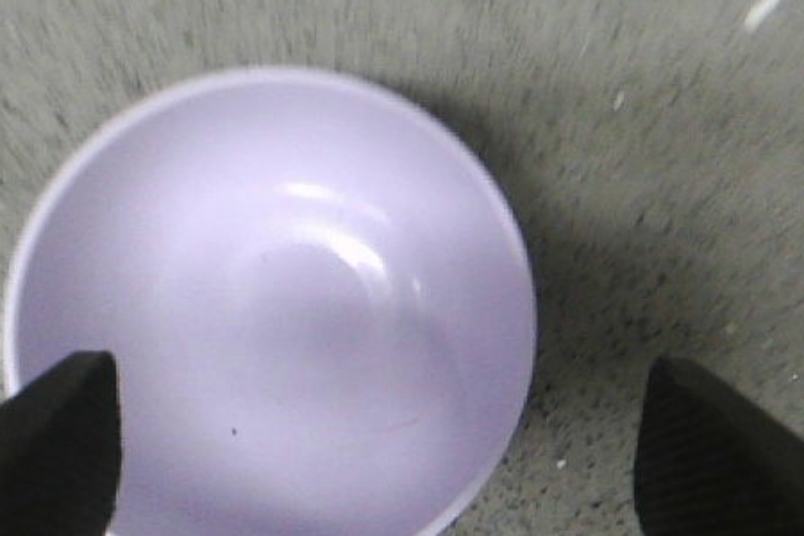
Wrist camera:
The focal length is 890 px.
1. What's the camera depth reading for the bowl @ (293, 261)?
(A) 10.6 inches (B) 16.0 inches
A
2. is the gripper right of the bowl @ (293, 261)
(A) No (B) Yes
B
